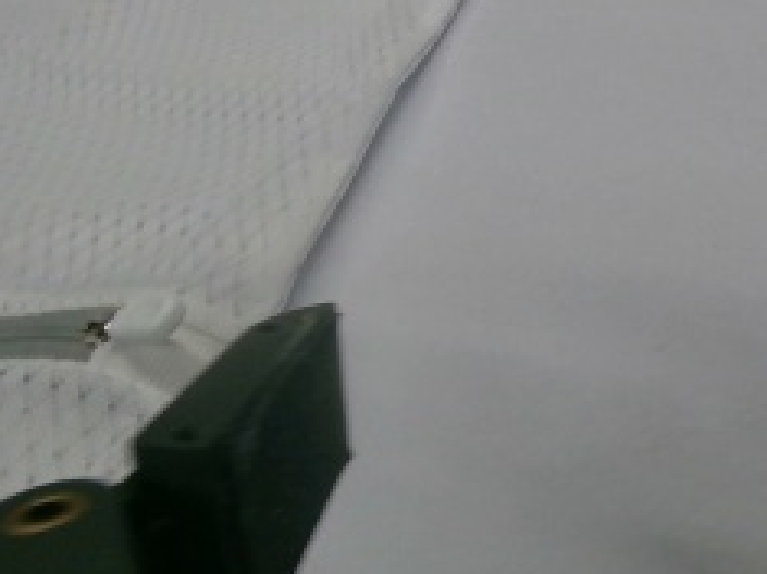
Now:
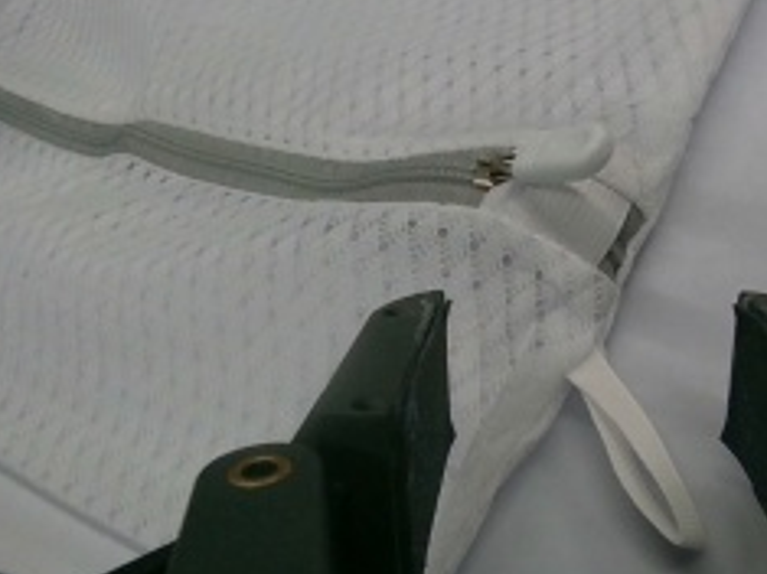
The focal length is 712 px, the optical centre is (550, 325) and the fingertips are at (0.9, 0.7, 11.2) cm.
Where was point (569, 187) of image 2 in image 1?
[168, 340]
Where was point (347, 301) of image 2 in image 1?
out of view
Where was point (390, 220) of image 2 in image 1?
[6, 377]
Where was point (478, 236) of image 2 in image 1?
[85, 388]
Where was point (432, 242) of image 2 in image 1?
[45, 396]
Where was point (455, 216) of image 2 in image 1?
[66, 371]
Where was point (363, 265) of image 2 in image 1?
out of view
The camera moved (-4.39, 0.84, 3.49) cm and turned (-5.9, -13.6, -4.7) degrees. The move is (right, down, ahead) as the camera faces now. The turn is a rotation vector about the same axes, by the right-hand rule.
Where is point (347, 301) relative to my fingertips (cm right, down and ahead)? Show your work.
In image 1: out of view, so can't triangulate
Estimated depth ≈ 15.1 cm
Right of the camera = (x − centre x) × depth ÷ focal length = (347 − 550) × 15.1 ÷ 712 = -4.3 cm
Down from the camera = (y − centre y) × depth ÷ focal length = (301 − 325) × 15.1 ÷ 712 = -0.5 cm
Offset = (right, down, depth) − fingertips = (-4.3, -0.5, 15.1) − (0.9, 0.7, 11.2) = (-5.2, -1.2, 3.9) cm
Is that point where the fingertips would close? no
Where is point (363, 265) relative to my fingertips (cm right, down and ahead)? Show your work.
In image 1: out of view, so can't triangulate
Estimated depth ≈ 15.5 cm
Right of the camera = (x − centre x) × depth ÷ focal length = (363 − 550) × 15.5 ÷ 712 = -4.1 cm
Down from the camera = (y − centre y) × depth ÷ focal length = (265 − 325) × 15.5 ÷ 712 = -1.3 cm
Offset = (right, down, depth) − fingertips = (-4.1, -1.3, 15.5) − (0.9, 0.7, 11.2) = (-5.0, -2.0, 4.3) cm
Is that point where the fingertips would close? no
